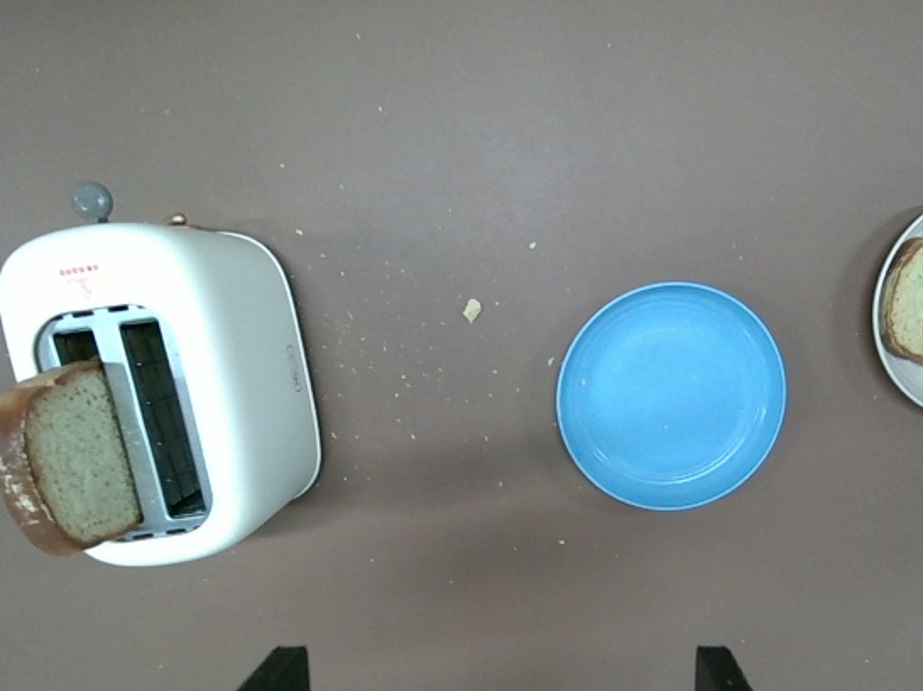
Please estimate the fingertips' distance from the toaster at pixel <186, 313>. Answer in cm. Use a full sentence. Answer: The gap between the jaw tips and the toaster at pixel <186, 313> is about 34.2 cm.
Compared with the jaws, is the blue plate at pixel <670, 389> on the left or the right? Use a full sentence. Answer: To bring the tool in line with the blue plate at pixel <670, 389>, nudge it right.
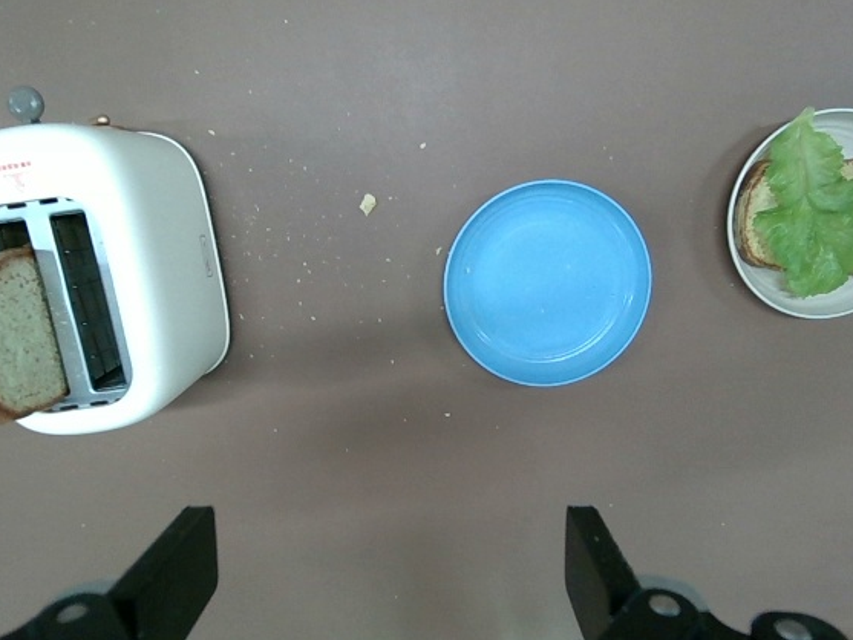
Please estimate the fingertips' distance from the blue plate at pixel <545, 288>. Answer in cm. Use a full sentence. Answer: The gap between the jaw tips and the blue plate at pixel <545, 288> is about 43.9 cm.
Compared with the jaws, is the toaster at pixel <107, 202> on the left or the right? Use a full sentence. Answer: To bring the tool in line with the toaster at pixel <107, 202>, nudge it left.
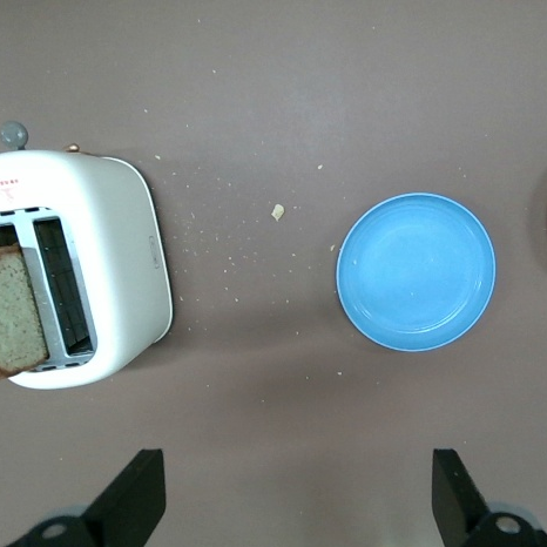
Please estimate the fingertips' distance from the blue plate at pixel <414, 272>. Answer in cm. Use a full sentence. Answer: The gap between the jaw tips and the blue plate at pixel <414, 272> is about 43.9 cm.
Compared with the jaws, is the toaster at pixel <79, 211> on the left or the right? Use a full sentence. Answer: To bring the tool in line with the toaster at pixel <79, 211>, nudge it left.
